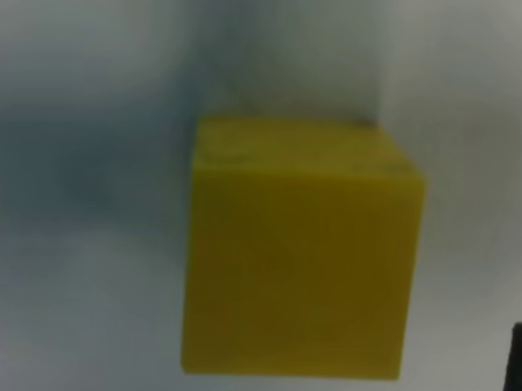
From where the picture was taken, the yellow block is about 12 centimetres away.
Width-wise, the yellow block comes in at 4 centimetres.
